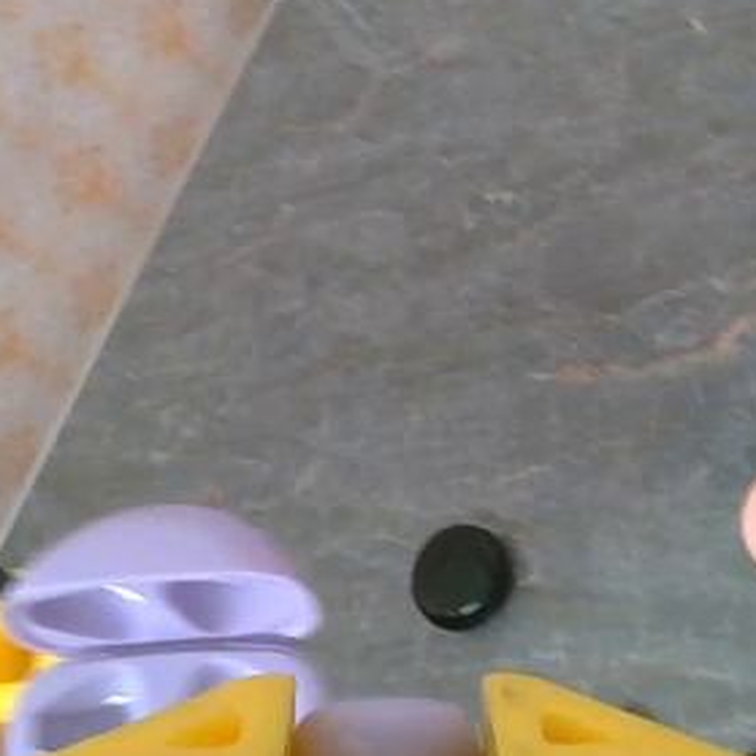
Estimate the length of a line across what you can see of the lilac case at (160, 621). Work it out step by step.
True size ≈ 4.6 cm
Endpoints: (25, 645), (313, 596)
Size in the image = √((313 - 25)² + (645 - 596)²) = 292 px
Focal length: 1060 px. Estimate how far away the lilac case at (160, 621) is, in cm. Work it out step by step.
Depth = focal length · true size / size in the image = 1060 · 4.6 / 292 = 16.7 cm
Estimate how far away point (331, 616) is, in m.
0.537
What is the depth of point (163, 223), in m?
0.793
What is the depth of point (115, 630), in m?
0.161
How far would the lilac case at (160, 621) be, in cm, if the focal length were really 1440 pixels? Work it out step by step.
Depth = focal length · true size / size in the image = 1440 · 4.6 / 292 = 22.7 cm
